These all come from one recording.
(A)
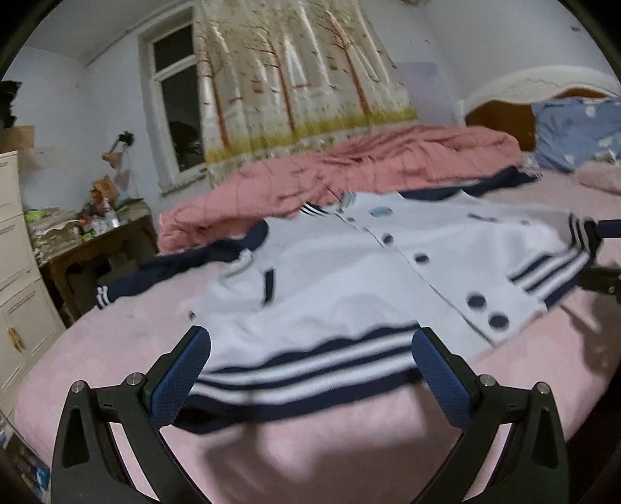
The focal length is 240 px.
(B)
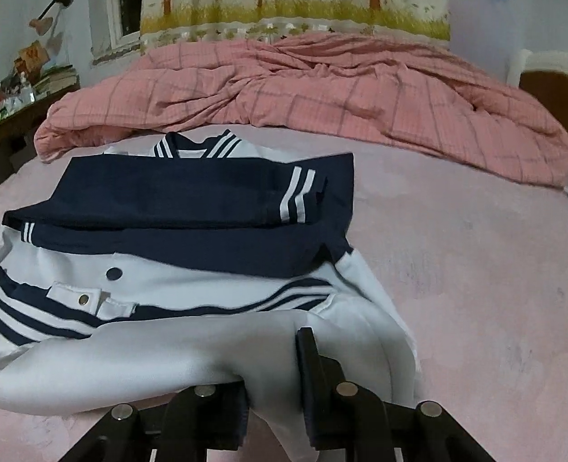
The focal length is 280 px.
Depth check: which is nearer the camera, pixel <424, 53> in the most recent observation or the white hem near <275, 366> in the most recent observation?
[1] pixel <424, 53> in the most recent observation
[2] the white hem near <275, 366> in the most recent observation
2

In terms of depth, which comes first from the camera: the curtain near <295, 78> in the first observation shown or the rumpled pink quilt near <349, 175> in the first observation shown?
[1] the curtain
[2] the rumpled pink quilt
2

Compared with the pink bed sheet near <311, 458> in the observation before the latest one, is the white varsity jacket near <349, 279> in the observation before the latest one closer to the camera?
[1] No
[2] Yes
1

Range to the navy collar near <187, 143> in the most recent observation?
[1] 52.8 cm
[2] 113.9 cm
1

